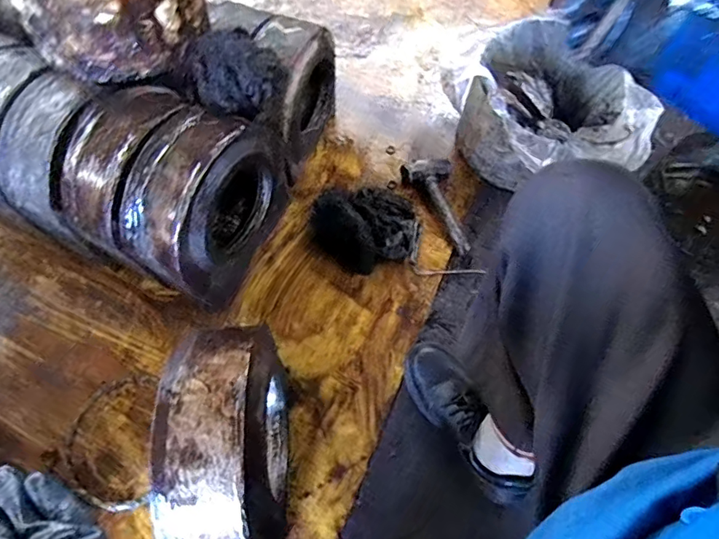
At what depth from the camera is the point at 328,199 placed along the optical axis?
881 mm

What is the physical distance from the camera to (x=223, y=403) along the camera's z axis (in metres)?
0.523

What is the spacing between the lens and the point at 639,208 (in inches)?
17.67

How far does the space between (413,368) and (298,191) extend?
443 millimetres

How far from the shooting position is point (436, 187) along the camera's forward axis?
0.965 meters

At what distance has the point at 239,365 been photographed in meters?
0.555

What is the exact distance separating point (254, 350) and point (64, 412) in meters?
0.463

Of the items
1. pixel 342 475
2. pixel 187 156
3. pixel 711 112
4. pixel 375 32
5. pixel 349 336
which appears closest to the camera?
pixel 711 112

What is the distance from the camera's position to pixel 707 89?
1.239ft

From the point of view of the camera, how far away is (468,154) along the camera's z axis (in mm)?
1009

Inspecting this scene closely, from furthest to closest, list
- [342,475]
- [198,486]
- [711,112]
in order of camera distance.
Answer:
1. [342,475]
2. [198,486]
3. [711,112]

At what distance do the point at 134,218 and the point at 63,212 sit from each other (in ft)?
0.481

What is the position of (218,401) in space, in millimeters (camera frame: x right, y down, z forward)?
(-154, 144, 524)

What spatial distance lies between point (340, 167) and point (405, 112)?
0.720 feet

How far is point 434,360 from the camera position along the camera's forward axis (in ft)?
2.603

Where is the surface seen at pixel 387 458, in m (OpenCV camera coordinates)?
(0.045, 0.302, 0.768)

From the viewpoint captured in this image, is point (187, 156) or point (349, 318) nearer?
point (187, 156)

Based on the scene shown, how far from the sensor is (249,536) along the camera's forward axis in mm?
509

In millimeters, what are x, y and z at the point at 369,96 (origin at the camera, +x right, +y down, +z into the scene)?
(24, -409, 1131)

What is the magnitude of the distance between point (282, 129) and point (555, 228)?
1.799 feet

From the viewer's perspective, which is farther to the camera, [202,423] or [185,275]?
[185,275]

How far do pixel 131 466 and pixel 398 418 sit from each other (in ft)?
1.437

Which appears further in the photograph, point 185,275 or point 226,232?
point 226,232
